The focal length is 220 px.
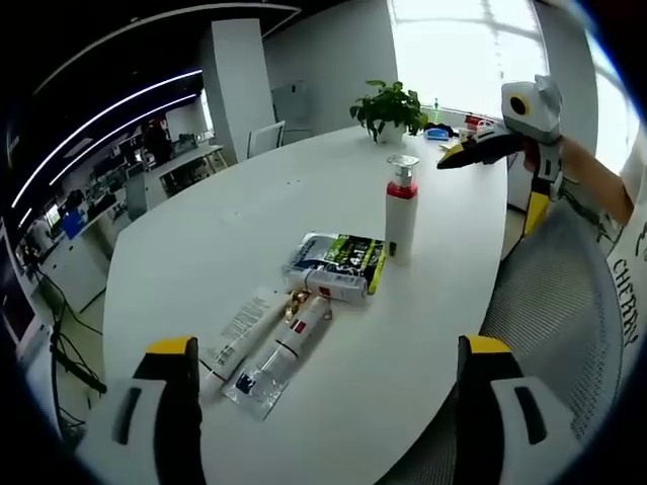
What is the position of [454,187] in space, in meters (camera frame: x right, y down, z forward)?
(0.375, -0.158, 0.521)

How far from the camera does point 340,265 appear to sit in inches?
13.42

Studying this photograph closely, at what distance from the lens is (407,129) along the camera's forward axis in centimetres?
99.4

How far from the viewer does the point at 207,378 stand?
0.19 meters

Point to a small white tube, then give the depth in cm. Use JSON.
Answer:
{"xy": [326, 284], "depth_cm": 28.1}

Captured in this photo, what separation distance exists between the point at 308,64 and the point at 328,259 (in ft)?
10.86

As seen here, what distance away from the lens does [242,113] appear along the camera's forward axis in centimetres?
231.5

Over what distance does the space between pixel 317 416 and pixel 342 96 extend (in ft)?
10.22

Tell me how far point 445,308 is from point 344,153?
784 mm

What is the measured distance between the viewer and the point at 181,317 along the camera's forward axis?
292 mm

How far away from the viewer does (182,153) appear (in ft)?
9.04

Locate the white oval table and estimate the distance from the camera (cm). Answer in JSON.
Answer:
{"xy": [203, 233], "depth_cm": 49.8}

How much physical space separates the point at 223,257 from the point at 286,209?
0.20m

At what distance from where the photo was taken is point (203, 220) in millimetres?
560

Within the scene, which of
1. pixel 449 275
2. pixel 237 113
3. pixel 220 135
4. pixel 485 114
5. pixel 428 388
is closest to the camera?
pixel 428 388

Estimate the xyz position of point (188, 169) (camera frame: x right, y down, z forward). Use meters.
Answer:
(-1.996, -1.073, 2.586)

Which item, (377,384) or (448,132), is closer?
(377,384)

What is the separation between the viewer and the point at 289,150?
1056mm

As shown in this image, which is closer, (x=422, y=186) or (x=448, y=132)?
(x=422, y=186)

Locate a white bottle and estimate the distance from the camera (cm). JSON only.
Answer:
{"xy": [401, 213], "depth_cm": 27.2}

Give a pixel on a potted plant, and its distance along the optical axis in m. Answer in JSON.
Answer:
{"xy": [390, 106], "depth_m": 0.801}

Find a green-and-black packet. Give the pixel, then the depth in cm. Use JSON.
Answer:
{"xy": [344, 253], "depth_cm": 36.2}
